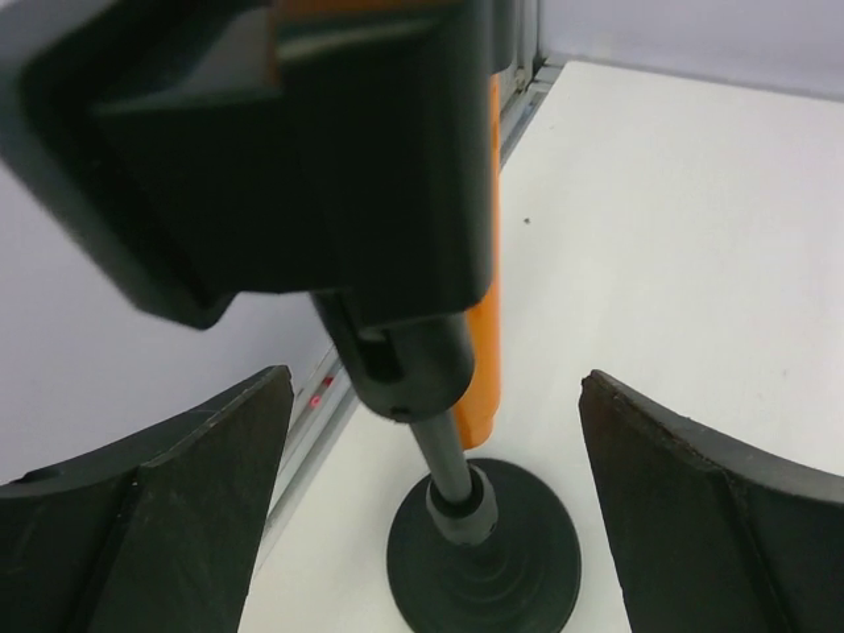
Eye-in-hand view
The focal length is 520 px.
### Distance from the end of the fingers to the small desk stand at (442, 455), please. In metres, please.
Estimated at 0.022 metres.

